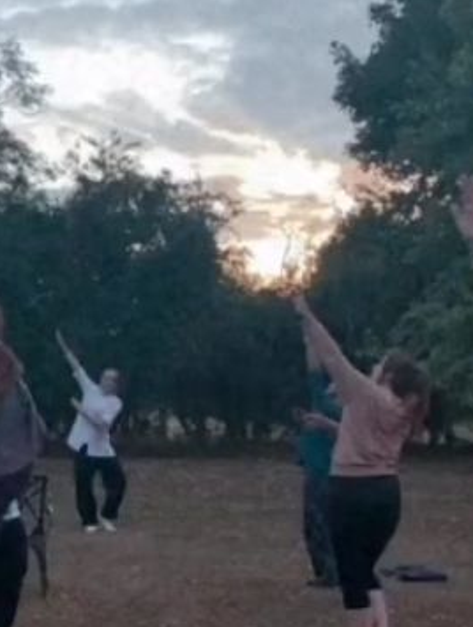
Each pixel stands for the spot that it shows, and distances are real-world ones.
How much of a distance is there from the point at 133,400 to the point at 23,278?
321 cm

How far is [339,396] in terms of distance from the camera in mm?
9222

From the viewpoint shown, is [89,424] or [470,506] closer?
[89,424]

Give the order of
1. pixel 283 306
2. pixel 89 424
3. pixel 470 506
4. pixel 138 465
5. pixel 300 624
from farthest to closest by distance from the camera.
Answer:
pixel 283 306 > pixel 138 465 > pixel 470 506 > pixel 89 424 > pixel 300 624

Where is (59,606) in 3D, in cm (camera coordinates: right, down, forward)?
(-115, 191, 1206)

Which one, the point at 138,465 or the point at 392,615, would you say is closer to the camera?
the point at 392,615

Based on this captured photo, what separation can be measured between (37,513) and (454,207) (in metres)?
7.48

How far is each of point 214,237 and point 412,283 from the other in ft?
14.0

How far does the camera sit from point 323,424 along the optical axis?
11.2 metres

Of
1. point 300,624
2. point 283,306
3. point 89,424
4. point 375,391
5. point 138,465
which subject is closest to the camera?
point 375,391

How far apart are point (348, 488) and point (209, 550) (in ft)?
24.7

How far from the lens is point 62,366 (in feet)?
114

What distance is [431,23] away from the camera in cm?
3789

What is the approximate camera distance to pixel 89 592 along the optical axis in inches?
507

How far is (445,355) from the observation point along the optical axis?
30.1 m

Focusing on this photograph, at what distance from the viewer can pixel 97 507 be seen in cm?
1944

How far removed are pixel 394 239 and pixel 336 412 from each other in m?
23.2

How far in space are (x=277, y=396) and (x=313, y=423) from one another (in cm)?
2466

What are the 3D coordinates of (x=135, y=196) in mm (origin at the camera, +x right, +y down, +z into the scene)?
(-1996, -2284, 36867)

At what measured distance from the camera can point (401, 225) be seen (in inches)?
1424

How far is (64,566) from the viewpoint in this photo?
48.1 ft

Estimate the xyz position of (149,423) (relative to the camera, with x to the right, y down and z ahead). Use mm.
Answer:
(-1718, 2153, 36743)

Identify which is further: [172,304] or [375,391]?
[172,304]
